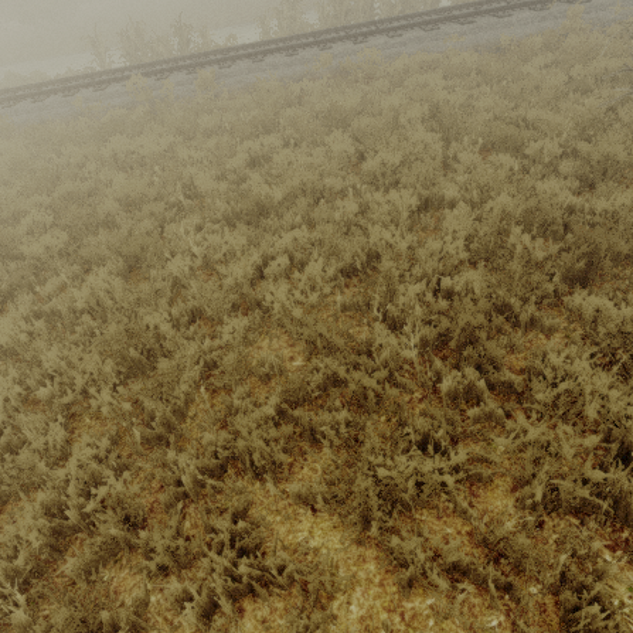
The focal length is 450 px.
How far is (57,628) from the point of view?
2.59 m

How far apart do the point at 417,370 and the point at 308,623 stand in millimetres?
2196

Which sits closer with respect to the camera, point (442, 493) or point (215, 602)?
point (215, 602)

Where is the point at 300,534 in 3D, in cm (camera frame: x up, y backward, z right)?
(-160, -336, -13)

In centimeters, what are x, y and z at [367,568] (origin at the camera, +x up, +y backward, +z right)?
(-172, -316, 33)

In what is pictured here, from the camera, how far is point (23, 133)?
36.9 feet

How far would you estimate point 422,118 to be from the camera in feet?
30.1

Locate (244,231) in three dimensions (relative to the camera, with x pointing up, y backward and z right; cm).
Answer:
(119, -627, -104)

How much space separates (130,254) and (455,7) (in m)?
13.9

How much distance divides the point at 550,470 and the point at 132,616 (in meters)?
2.91

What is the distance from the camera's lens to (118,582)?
3.18 m

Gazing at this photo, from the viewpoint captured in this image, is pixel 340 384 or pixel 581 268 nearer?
pixel 340 384

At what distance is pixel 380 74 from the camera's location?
11.6m

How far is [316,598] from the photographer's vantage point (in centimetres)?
297

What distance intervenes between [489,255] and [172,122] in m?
7.65

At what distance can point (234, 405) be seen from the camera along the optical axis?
4084 millimetres

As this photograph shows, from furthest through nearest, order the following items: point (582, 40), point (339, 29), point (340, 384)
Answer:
point (339, 29) → point (582, 40) → point (340, 384)

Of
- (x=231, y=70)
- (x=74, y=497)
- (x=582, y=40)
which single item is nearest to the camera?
(x=74, y=497)

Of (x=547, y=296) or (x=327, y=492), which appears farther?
(x=547, y=296)

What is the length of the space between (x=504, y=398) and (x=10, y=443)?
4439 mm

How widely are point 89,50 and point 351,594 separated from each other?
3289 centimetres

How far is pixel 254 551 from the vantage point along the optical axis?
10.6ft

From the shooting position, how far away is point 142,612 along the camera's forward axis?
2.99 m
